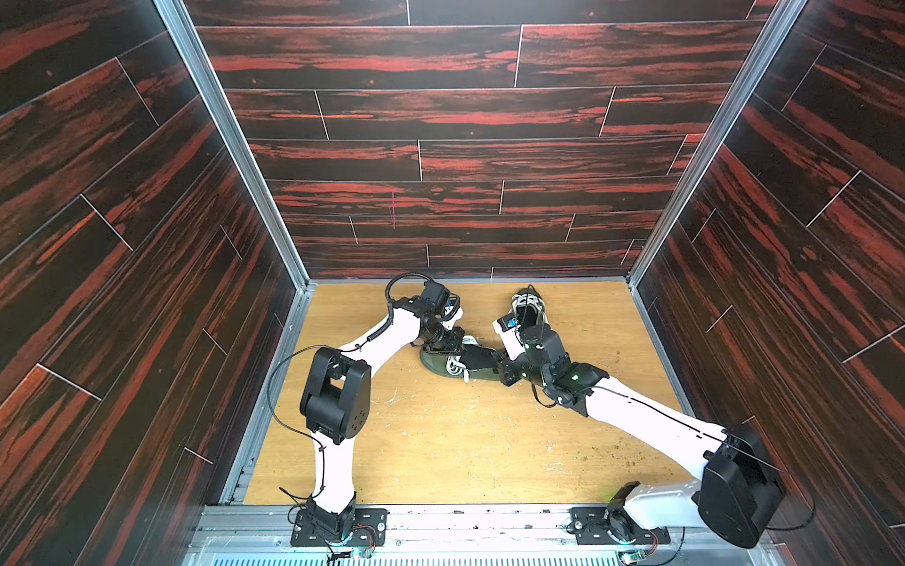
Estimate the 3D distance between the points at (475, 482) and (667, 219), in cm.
92.6
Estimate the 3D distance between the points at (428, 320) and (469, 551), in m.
0.497
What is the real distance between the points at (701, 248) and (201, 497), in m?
1.362
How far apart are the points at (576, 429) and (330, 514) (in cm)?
61.0
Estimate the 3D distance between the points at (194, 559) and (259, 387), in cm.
41.4
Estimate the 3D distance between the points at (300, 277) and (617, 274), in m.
1.130
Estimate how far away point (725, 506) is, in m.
0.421
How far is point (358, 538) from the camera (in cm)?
73.5
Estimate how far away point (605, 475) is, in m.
0.826
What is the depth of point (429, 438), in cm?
87.9
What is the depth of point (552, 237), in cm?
109.8
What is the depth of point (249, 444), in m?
0.910
